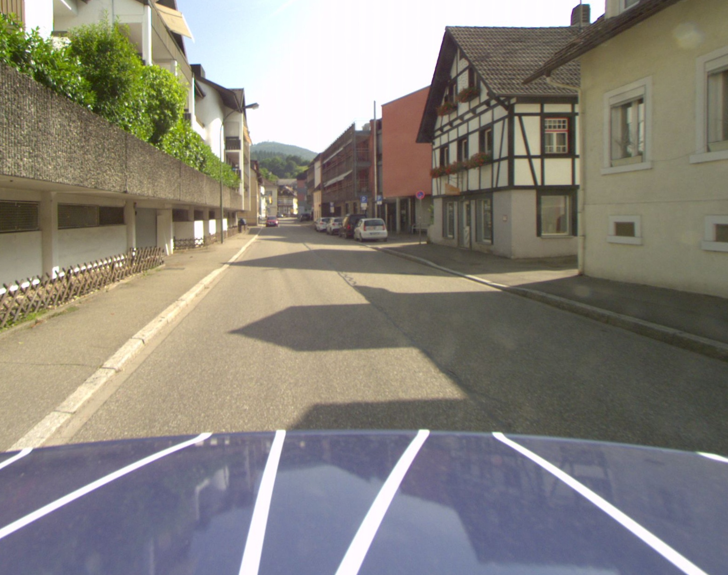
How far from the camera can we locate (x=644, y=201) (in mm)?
9462

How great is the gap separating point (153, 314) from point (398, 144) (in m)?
29.2

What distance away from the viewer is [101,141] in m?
6.63

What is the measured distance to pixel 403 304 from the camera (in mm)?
8531

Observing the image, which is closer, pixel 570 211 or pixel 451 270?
pixel 451 270

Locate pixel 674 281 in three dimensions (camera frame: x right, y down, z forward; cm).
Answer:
(549, -22, 907)

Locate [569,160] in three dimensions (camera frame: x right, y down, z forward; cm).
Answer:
(650, -421, 1487)

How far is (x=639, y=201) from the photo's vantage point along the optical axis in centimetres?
958

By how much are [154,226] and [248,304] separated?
11171 millimetres

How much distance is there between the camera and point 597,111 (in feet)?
34.0

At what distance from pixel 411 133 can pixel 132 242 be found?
78.6 ft

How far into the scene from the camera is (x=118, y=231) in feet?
38.4

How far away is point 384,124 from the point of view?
33851 millimetres

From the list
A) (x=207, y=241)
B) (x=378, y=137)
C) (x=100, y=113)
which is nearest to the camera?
(x=100, y=113)

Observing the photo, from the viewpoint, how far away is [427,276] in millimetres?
13173

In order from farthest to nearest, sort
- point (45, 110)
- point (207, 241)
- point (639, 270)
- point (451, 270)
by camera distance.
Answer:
point (207, 241), point (451, 270), point (639, 270), point (45, 110)

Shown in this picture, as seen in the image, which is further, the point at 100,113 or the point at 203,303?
the point at 203,303

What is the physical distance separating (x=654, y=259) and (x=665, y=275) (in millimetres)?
355

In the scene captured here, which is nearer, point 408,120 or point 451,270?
point 451,270

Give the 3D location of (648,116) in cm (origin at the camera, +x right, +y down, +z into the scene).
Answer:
(543, -341, 912)

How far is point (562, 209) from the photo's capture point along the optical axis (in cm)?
1608

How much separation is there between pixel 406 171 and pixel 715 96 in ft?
82.5

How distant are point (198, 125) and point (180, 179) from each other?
17759mm
